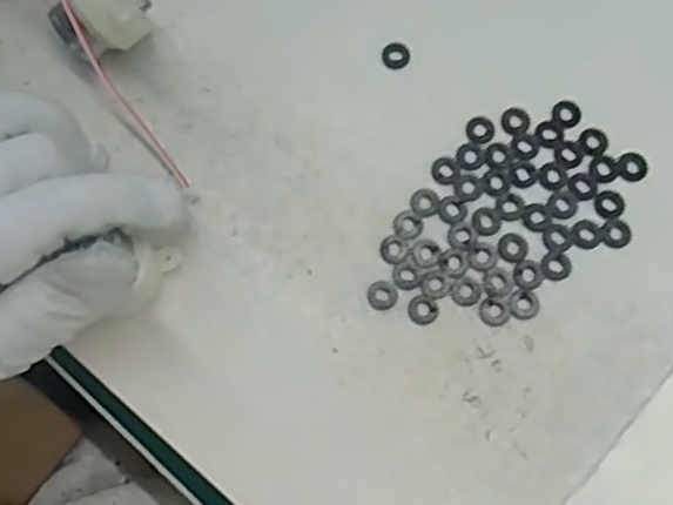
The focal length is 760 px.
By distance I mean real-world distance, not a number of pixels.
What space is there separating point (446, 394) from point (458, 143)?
3.58 inches

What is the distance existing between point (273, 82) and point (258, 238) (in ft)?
0.201

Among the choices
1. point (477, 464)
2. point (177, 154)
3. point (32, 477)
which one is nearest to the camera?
point (477, 464)

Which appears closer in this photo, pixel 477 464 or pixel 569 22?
pixel 477 464

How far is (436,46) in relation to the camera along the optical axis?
29.0 cm

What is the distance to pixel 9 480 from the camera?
394mm

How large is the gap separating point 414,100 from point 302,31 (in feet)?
0.169

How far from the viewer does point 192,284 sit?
0.269 meters

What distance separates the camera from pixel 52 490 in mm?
409

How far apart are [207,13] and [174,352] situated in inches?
5.21

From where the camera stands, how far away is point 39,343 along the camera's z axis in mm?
242

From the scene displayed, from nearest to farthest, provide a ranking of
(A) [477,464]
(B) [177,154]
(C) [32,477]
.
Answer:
1. (A) [477,464]
2. (B) [177,154]
3. (C) [32,477]

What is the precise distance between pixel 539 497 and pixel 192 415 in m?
0.120

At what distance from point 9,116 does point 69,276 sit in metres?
0.063

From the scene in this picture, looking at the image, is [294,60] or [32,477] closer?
[294,60]

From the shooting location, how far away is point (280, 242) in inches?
10.76

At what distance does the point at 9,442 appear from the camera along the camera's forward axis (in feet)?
1.275

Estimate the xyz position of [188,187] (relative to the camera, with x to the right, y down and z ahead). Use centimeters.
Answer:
(-5.4, -2.4, 27.5)

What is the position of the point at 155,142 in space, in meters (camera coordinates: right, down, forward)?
(-0.068, -0.041, 0.282)

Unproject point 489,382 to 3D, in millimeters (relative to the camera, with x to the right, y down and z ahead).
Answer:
(52, 44, 259)

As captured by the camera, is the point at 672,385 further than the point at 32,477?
No

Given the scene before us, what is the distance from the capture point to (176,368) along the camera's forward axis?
26.5 centimetres

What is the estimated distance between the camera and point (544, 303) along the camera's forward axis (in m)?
0.265
